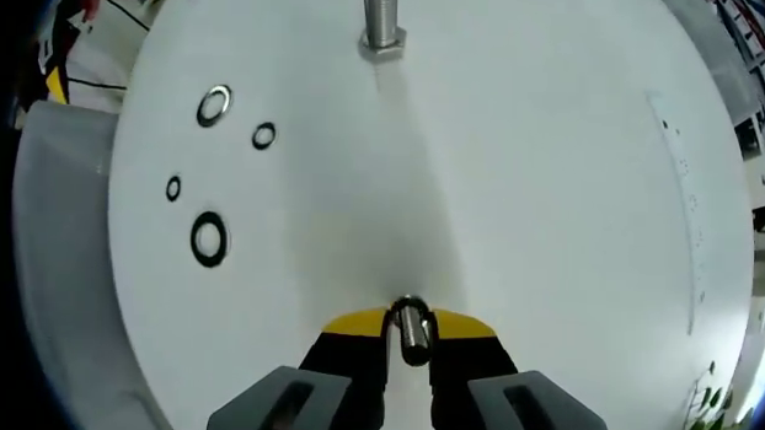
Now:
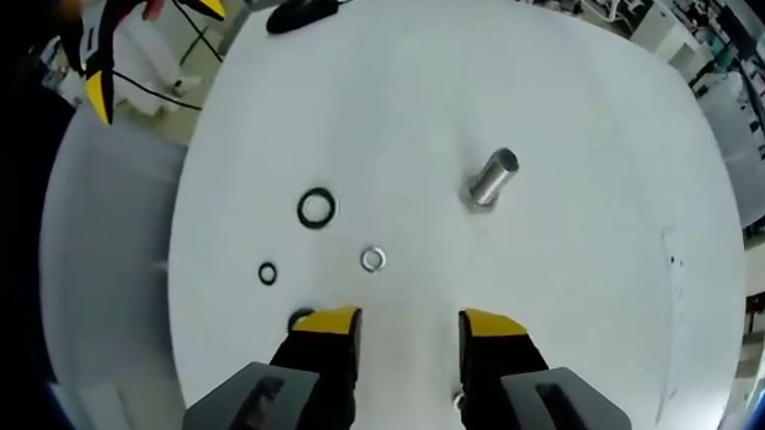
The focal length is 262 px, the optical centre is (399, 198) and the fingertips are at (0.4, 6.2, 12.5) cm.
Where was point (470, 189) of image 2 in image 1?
[367, 37]
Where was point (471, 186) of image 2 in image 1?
[368, 32]
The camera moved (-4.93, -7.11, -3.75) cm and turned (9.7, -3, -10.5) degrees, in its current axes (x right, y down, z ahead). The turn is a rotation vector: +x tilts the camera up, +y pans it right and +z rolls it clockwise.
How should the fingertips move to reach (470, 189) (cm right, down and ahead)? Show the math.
In image 1: (367, 37)
Lens distortion: too large to triangulate
Depth by eye ≈ 19.5 cm
Right of the camera = (x - centre x) × depth / focal length = (470 - 399) × 19.5 / 262 = 5.3 cm
Down from the camera = (y - centre y) × depth / focal length = (189 - 198) × 19.5 / 262 = -0.7 cm
Offset = (right, down, depth) - fingertips = (5.3, -0.7, 19.5) - (0.4, 6.2, 12.5) = (4.9, -6.9, 7.0) cm
Would closing now pinch that exact spot? no
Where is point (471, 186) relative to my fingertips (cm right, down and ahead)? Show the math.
In image 1: (368, 32)
Lens distortion: too large to triangulate
Depth by eye ≈ 19.4 cm
Right of the camera ≈ 5.5 cm
Down from the camera ≈ -1.0 cm
Offset = (right, down, depth) - fingertips = (5.5, -1.0, 19.4) - (0.4, 6.2, 12.5) = (5.1, -7.2, 6.9) cm
Would closing now pinch that exact spot? no
